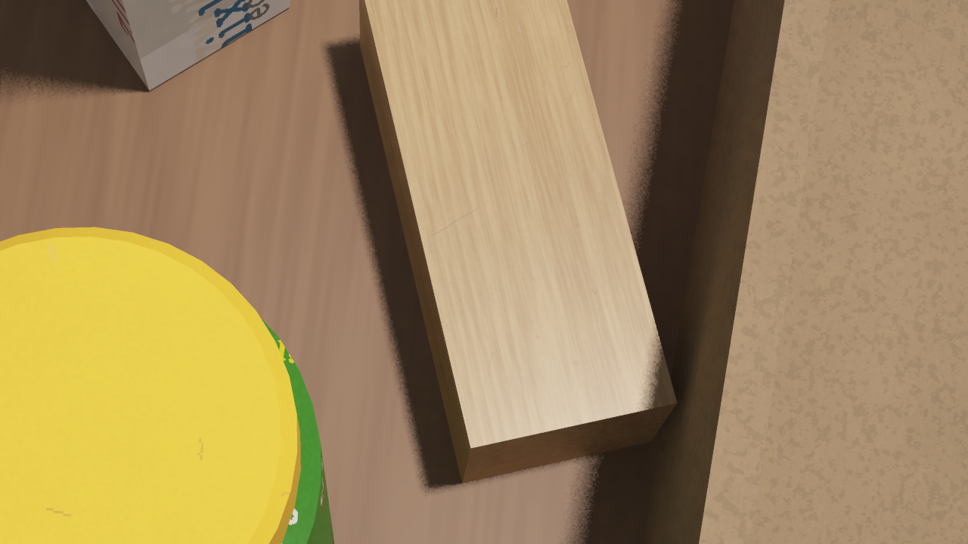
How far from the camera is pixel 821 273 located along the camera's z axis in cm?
36.9

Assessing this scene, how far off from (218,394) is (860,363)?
0.595 feet

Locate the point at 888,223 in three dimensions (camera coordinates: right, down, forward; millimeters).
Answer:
(87, -10, 373)

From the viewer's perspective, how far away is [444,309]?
1.081ft

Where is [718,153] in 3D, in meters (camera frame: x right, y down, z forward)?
(0.048, -0.025, 0.361)

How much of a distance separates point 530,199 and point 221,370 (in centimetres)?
12.6

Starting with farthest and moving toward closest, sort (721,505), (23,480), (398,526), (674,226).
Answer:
(674,226), (398,526), (721,505), (23,480)

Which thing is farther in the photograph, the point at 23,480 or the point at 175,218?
the point at 175,218

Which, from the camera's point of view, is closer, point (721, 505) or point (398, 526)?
point (721, 505)

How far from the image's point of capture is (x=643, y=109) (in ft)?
1.25

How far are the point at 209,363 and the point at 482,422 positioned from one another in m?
0.11

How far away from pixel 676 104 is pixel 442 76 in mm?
63

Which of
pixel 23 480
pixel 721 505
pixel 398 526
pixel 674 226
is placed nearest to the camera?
pixel 23 480

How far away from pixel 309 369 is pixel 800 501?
0.339 feet

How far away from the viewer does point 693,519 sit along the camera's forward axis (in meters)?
0.29

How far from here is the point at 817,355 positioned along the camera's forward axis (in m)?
0.36

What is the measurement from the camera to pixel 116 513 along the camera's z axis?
0.21 m

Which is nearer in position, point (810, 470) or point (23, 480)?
point (23, 480)

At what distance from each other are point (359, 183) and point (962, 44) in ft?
0.45

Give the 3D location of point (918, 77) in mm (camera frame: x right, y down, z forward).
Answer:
(96, -43, 384)

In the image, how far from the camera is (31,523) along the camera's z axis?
0.702ft

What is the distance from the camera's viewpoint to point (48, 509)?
215mm

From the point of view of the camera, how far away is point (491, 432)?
0.32 metres
